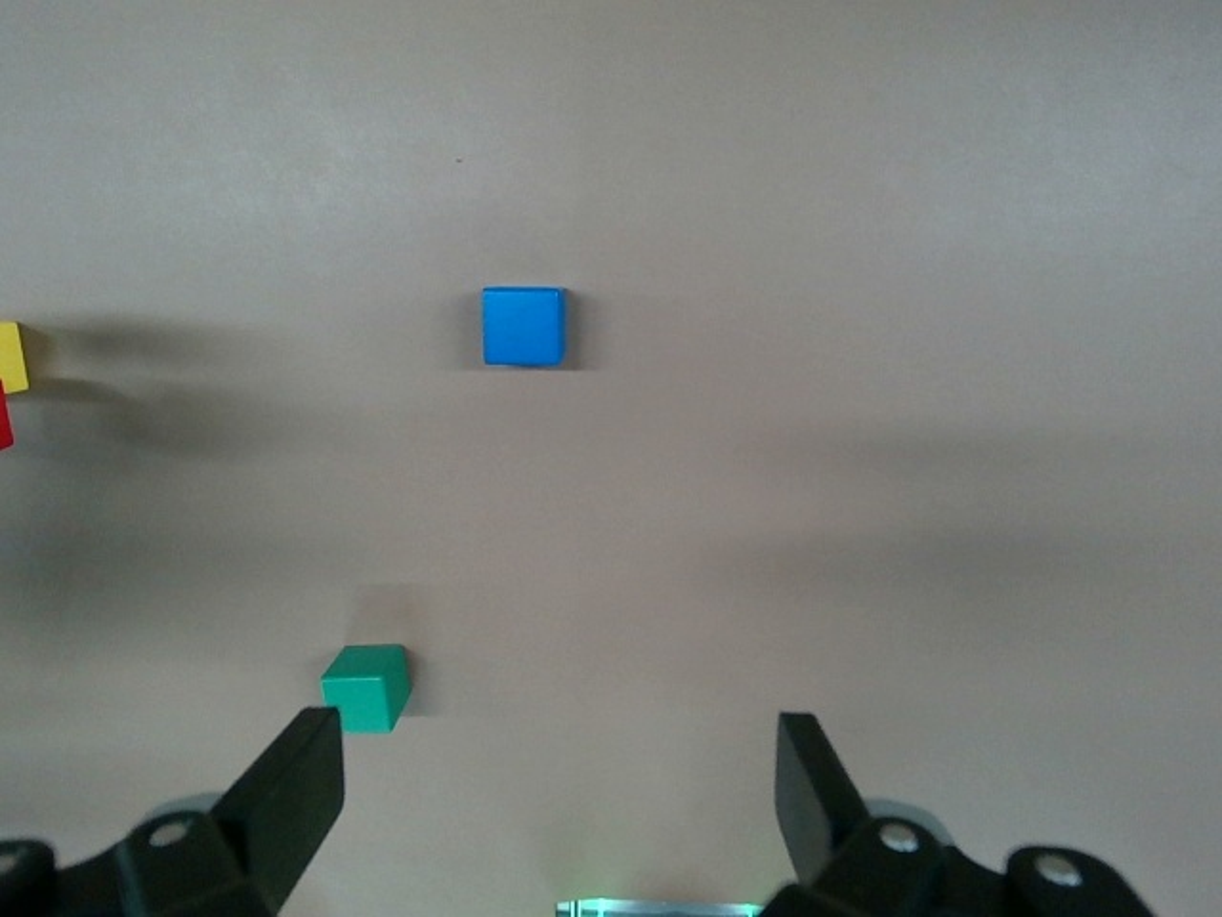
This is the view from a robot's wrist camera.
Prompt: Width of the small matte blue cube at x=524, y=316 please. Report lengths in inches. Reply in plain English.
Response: The real-world width of the small matte blue cube at x=524, y=316 is close to 2.1in.

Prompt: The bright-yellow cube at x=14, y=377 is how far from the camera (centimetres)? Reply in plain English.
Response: From the viewpoint of this photo, the bright-yellow cube at x=14, y=377 is 53.3cm away.

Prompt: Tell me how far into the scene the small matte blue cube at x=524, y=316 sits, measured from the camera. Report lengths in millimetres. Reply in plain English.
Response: The range from the camera to the small matte blue cube at x=524, y=316 is 480mm.

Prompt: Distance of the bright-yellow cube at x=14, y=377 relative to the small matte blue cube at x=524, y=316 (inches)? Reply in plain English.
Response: The distance separating the small matte blue cube at x=524, y=316 and the bright-yellow cube at x=14, y=377 is roughly 15.1in.

